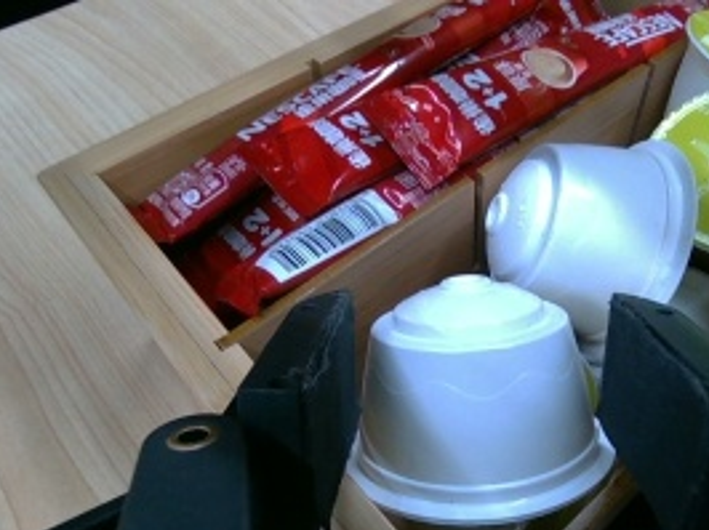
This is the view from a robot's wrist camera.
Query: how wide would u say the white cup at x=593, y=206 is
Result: 4.4 centimetres
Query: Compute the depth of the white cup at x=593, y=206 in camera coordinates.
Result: 12.1 centimetres
